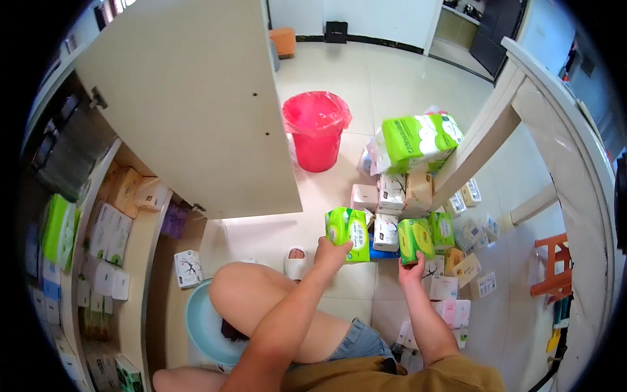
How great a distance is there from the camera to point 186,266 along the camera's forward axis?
1.792ft

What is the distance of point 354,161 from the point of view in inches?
35.78

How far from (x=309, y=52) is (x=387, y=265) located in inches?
70.30

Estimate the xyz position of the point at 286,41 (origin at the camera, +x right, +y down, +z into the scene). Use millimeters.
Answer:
(-307, -1308, 1214)

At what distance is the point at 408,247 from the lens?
0.54 metres

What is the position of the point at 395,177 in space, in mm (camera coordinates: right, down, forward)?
(252, -94, 679)

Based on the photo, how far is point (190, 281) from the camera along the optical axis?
1.726ft

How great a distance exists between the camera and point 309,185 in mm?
859

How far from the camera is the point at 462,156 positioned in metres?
0.45

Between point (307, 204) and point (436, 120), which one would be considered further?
point (307, 204)

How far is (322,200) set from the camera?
2.725ft

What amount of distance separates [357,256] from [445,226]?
1.350 feet

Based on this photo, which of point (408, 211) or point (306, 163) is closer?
point (408, 211)

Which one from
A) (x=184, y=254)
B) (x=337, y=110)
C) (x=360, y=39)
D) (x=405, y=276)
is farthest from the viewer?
(x=360, y=39)

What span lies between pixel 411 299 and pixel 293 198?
428mm

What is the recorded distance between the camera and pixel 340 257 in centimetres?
38.8

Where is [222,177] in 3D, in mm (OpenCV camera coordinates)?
(-261, -66, 467)

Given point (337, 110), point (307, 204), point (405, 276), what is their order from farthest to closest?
point (307, 204), point (337, 110), point (405, 276)

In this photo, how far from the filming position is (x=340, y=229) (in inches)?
18.08

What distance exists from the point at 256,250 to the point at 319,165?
0.43 m

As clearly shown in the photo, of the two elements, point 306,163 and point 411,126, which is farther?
point 306,163

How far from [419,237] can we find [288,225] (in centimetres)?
48.9

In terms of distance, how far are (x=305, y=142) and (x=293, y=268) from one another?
46.7cm
